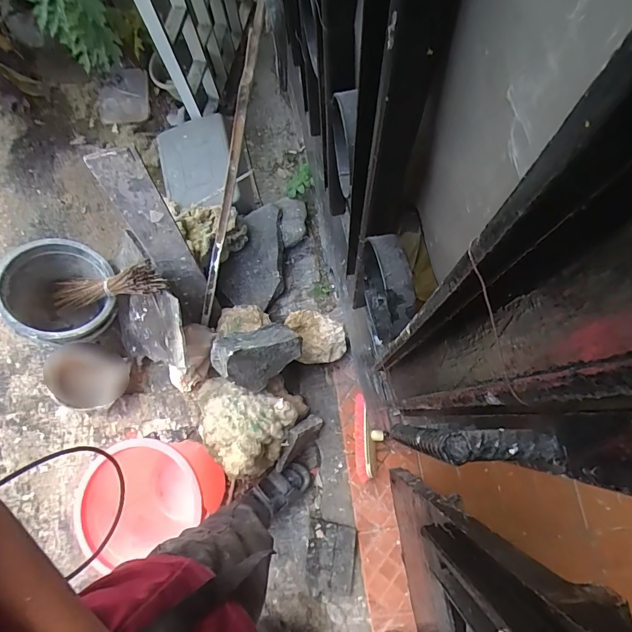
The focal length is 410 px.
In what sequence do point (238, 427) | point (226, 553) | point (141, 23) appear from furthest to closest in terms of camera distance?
1. point (141, 23)
2. point (238, 427)
3. point (226, 553)

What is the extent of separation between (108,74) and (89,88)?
6.34 inches

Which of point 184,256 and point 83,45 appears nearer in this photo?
point 184,256

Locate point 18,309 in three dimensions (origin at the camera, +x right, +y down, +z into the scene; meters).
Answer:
(-0.941, -0.022, 1.284)

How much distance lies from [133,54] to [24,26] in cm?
37.3

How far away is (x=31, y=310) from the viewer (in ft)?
4.244

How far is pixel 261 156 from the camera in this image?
1379 millimetres

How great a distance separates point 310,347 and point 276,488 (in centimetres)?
39.3

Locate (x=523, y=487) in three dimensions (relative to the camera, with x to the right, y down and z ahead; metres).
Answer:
(0.547, 0.454, 1.074)

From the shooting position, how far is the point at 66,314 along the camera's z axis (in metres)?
1.322

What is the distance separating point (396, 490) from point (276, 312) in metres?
0.628

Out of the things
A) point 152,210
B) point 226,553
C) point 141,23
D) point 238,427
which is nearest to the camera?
point 226,553

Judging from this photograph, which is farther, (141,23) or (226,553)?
(141,23)

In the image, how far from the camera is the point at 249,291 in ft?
4.205

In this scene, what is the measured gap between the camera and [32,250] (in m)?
1.150

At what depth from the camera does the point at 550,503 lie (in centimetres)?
106.7

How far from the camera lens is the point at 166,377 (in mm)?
1297

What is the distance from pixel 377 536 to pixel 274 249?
855 mm

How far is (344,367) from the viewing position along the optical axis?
118.5 cm

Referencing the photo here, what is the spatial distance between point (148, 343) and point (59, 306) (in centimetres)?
35.2

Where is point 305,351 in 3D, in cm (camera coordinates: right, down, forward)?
(-3.0, 9.8, 113.5)

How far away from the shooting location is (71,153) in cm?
158.8

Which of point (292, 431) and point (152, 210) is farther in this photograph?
point (292, 431)
